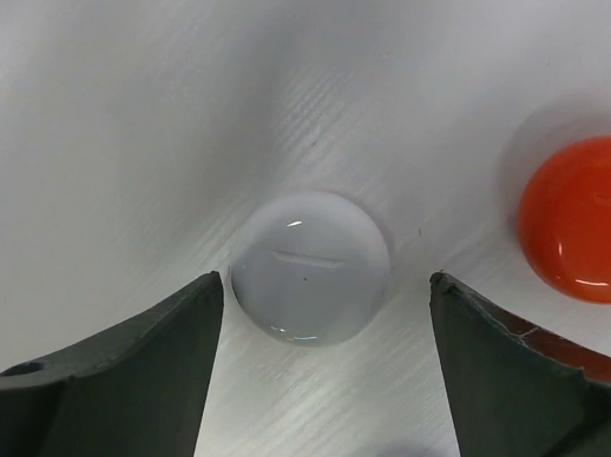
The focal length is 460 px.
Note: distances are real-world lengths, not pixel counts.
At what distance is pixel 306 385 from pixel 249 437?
30 mm

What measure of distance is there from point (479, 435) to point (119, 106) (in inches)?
5.59

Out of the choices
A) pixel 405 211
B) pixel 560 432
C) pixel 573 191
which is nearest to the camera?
pixel 560 432

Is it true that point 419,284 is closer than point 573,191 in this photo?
No

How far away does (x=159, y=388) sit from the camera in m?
0.096

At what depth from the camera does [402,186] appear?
0.477ft

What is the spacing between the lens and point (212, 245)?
6.18 inches

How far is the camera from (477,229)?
0.144 metres

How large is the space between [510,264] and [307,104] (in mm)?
83

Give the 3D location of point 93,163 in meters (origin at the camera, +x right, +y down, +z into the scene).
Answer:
(-0.071, -0.022, 0.158)

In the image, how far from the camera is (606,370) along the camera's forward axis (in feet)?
0.229

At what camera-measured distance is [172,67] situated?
149mm

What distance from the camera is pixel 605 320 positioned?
0.144 metres

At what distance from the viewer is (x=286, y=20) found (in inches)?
5.59

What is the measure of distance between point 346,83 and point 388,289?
68 millimetres

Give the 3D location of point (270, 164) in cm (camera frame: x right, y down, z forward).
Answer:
(-1.1, -2.1, 15.0)

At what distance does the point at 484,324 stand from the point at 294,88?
0.298ft

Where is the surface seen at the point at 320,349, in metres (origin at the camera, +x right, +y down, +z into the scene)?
(0.005, 0.042, 0.158)

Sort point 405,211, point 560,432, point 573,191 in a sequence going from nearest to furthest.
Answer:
point 560,432
point 573,191
point 405,211

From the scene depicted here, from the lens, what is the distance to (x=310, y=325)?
156 millimetres

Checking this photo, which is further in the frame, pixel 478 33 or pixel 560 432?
pixel 478 33

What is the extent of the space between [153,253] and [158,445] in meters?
0.077

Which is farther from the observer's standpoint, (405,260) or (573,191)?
(405,260)
